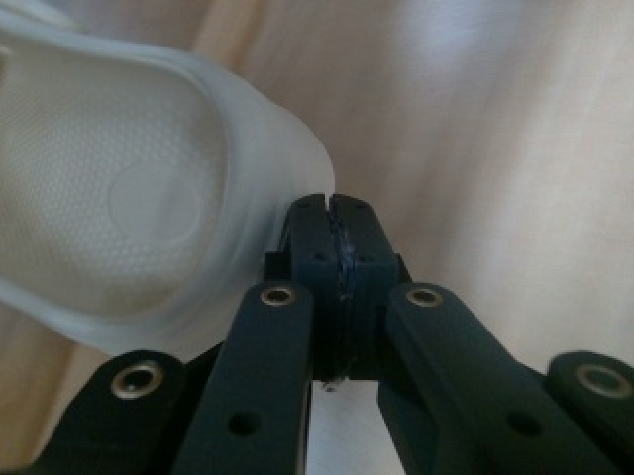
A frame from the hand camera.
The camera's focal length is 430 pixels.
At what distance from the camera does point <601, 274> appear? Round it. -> 0.12 m
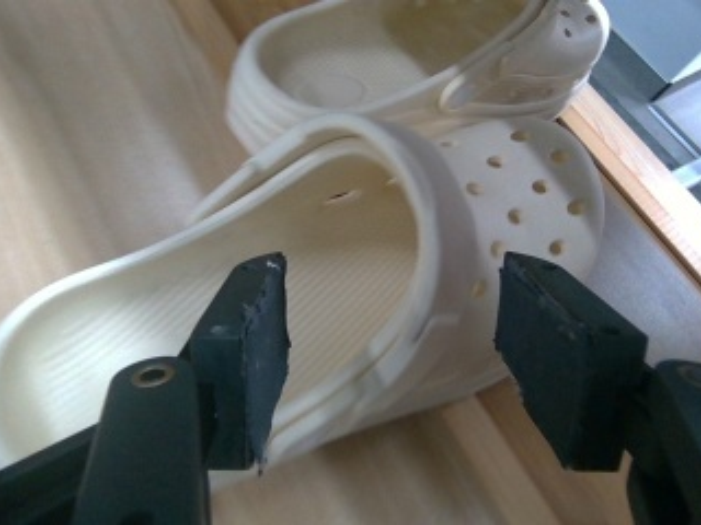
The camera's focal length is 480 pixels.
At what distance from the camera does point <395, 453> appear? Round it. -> 0.21 m
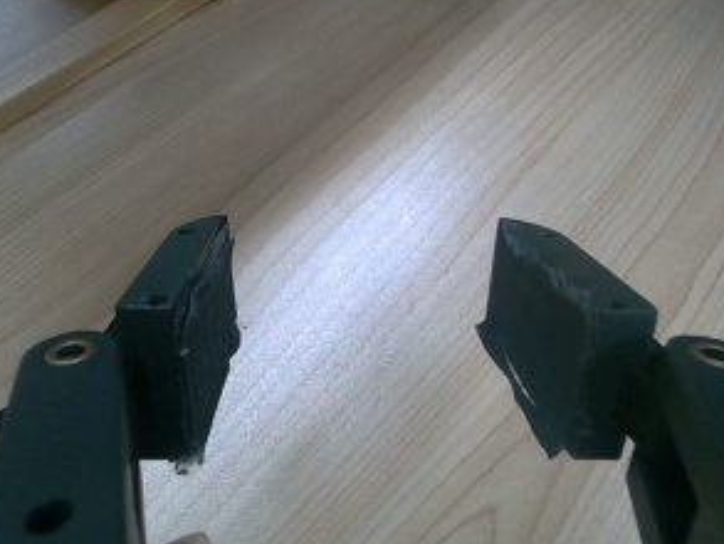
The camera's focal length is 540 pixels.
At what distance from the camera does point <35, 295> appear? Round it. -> 0.17 m
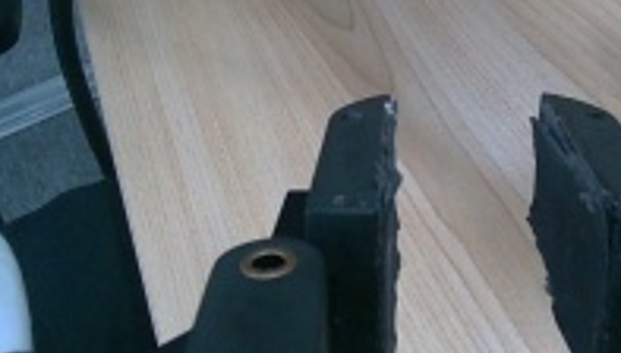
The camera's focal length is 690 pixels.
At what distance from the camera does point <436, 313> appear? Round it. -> 0.19 m
